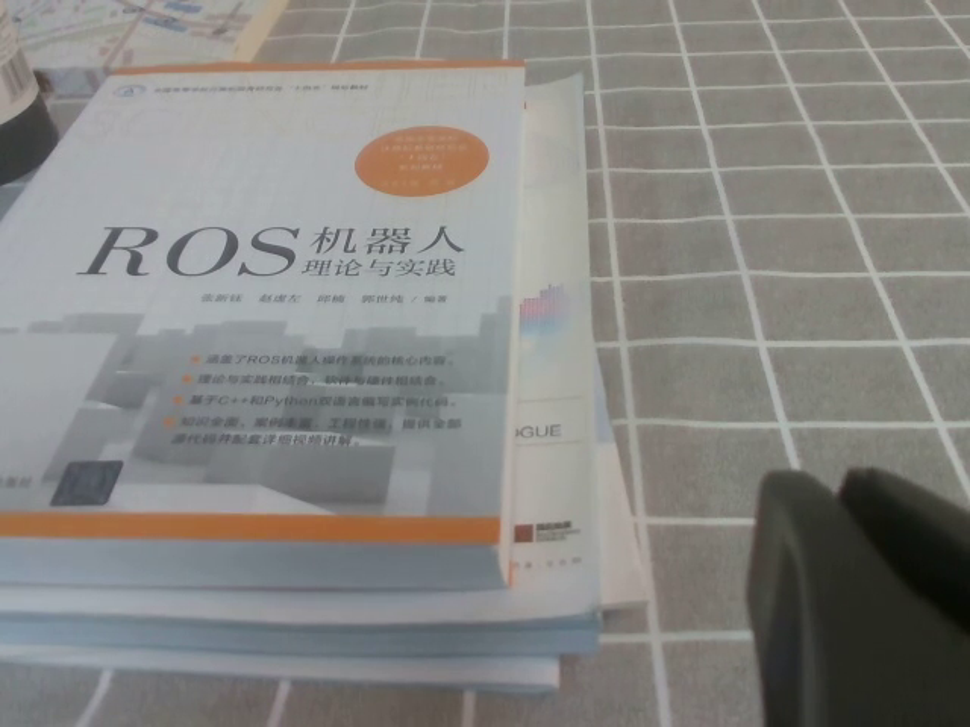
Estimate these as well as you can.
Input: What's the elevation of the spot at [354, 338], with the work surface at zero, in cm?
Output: about 3.8 centimeters
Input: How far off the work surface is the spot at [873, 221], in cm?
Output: about 0.0 centimeters
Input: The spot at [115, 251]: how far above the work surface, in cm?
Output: about 3.8 centimeters
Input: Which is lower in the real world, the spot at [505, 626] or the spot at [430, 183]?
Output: the spot at [505, 626]
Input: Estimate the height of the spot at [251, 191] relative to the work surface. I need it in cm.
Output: about 3.9 centimeters
